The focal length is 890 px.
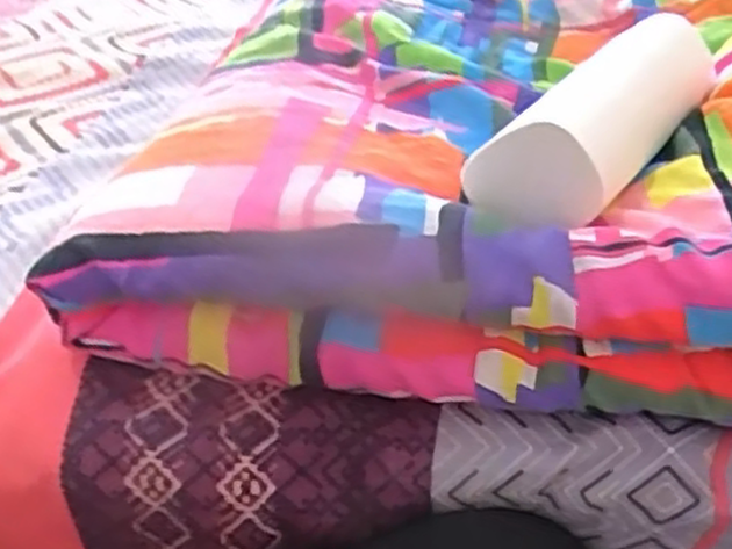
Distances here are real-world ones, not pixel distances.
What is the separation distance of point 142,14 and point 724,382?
2.345 feet

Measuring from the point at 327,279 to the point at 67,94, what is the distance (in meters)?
0.441

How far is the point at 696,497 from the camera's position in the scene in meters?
0.394

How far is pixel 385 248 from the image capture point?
41.6 centimetres

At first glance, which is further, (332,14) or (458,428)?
(332,14)

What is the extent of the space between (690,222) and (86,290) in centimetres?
29.2

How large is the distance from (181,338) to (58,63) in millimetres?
444

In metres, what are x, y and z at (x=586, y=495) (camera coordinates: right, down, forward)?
(0.107, 0.107, 0.411)

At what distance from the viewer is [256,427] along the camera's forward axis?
45.2cm

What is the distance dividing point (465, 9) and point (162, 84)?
27.2 centimetres

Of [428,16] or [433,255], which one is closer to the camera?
[433,255]

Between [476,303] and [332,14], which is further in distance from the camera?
[332,14]

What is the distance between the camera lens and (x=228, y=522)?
45.1 centimetres

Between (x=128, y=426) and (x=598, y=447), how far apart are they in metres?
0.237

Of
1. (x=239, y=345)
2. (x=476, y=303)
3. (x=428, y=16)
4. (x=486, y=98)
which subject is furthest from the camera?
(x=428, y=16)

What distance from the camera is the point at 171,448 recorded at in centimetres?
45.7

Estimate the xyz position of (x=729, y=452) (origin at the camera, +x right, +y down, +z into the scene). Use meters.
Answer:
(0.169, 0.082, 0.389)

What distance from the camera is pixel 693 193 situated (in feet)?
1.357

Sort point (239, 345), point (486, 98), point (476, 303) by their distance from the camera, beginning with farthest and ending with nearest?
point (486, 98), point (239, 345), point (476, 303)

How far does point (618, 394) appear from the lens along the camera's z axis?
40.3cm

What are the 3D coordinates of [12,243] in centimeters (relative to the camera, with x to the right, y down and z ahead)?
(-21.4, -1.5, 58.6)

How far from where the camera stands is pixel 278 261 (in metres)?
0.423

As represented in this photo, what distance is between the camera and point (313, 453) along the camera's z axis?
0.442 m
